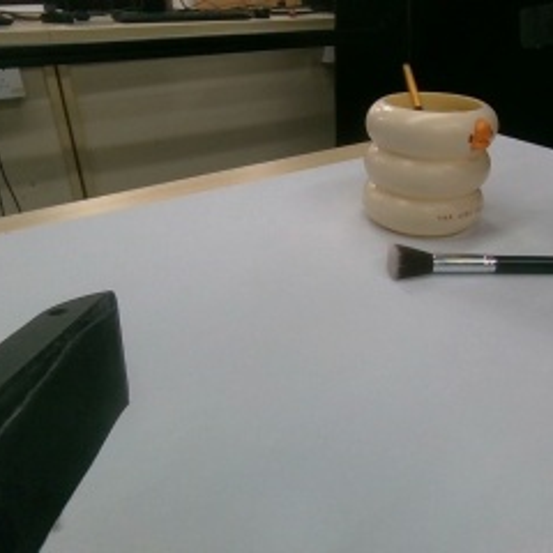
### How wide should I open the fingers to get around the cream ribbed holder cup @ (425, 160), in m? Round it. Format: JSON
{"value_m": 0.10}

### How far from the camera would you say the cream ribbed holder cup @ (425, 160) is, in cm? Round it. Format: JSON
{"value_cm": 37}

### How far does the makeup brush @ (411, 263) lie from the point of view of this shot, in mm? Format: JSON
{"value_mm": 349}

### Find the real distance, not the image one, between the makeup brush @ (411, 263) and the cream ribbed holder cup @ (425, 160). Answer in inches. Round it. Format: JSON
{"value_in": 3}

